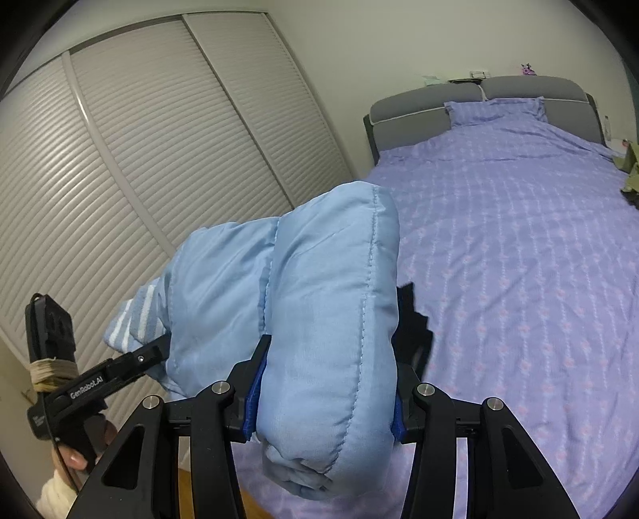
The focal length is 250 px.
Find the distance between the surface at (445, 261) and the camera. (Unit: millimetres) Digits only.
582
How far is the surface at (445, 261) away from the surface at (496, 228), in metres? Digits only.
0.204
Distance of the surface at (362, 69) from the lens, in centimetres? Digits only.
145.0
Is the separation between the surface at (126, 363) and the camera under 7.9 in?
Yep.
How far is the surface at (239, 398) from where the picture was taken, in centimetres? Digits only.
7.1
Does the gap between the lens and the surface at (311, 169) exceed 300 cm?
Nope.
